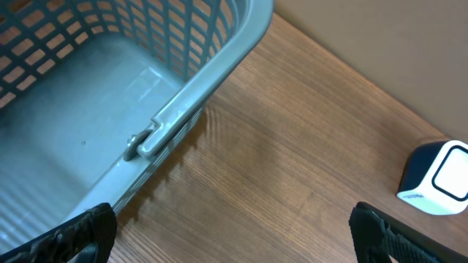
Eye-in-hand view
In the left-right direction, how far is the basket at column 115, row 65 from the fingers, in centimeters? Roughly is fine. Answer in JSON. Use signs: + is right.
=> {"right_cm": -20}
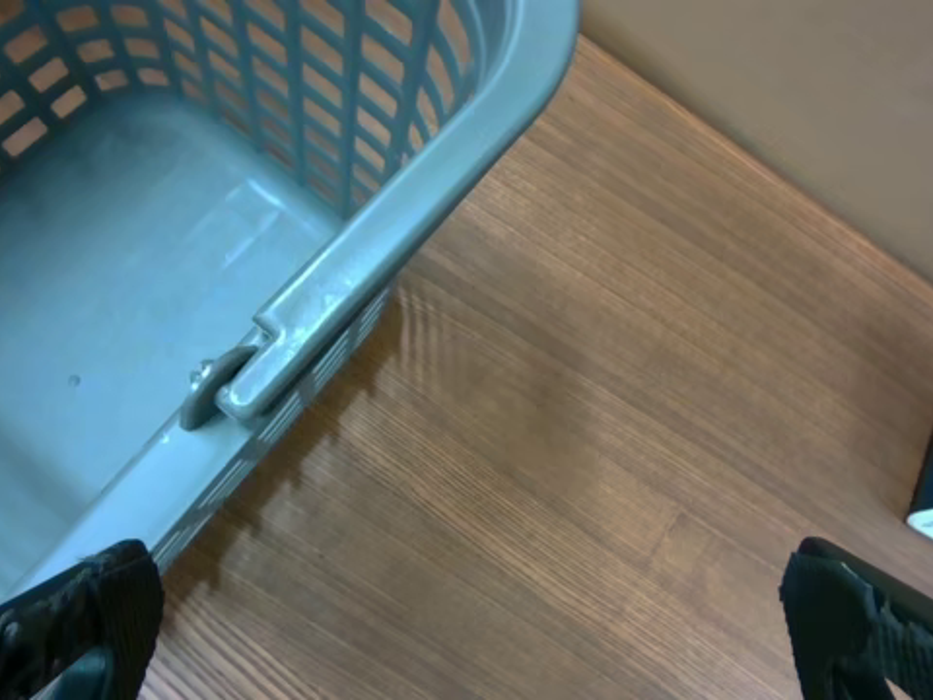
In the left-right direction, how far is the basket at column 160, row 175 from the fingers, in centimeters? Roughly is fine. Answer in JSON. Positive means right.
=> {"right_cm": -20}
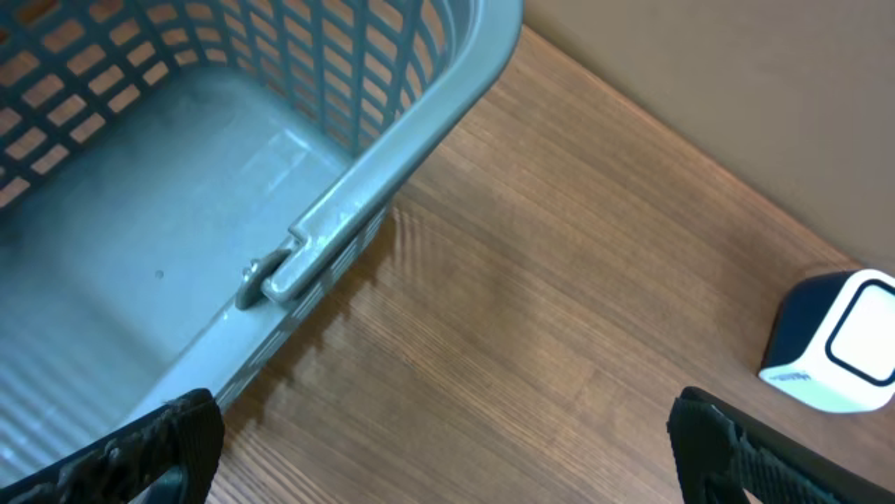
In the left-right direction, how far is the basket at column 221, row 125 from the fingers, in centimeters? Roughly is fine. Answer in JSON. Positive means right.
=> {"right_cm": -20}
